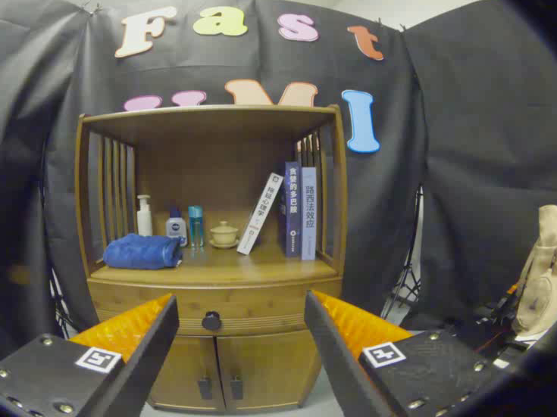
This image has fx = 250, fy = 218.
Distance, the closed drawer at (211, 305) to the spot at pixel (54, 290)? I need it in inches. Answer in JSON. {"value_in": 30.7}
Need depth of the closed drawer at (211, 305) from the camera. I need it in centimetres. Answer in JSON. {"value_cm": 44.4}
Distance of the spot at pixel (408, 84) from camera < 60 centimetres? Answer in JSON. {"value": false}
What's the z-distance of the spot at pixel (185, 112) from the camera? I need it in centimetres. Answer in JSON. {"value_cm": 42.6}
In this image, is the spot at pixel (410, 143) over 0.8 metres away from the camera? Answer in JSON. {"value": true}
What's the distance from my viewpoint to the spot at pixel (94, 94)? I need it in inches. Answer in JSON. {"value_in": 26.2}
